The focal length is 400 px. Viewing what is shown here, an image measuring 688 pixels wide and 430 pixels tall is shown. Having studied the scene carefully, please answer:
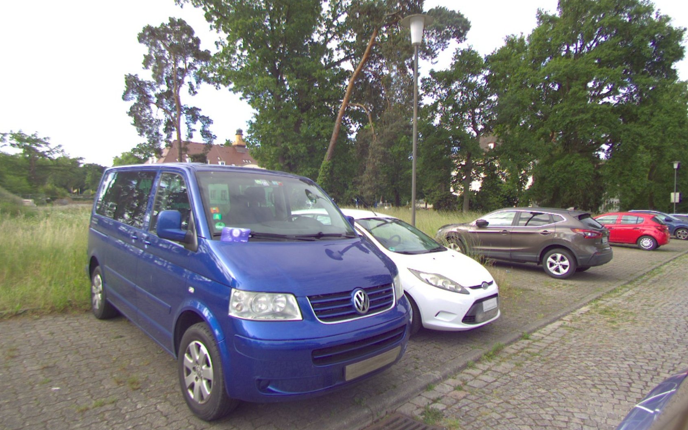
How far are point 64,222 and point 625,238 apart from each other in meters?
19.8

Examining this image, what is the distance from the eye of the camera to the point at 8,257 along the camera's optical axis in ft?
21.6

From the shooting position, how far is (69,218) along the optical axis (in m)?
6.79

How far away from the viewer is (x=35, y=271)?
586 cm

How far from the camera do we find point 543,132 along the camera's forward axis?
47.2 meters

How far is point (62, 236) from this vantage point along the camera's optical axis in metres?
6.65

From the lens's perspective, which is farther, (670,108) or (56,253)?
(670,108)

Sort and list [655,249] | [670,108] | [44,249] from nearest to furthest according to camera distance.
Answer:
[44,249]
[655,249]
[670,108]

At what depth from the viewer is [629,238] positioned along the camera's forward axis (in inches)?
686

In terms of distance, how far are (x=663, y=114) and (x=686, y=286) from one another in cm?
4068

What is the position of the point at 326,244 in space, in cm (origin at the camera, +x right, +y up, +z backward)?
(-15, -24, -338)

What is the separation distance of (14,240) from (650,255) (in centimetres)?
1828

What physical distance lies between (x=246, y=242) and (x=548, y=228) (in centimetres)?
860

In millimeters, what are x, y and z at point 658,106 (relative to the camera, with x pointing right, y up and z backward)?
(31511, 10505, -42164)

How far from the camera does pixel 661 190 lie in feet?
223

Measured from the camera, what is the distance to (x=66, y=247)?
660 cm

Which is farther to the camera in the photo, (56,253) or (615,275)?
(615,275)

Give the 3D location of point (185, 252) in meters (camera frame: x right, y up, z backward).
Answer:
(-1.29, -0.29, -3.21)

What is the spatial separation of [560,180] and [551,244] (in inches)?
1517

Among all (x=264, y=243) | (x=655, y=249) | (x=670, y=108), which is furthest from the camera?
(x=670, y=108)

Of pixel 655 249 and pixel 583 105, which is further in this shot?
pixel 583 105

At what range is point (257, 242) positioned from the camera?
302 cm

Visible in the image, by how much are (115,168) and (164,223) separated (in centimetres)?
276
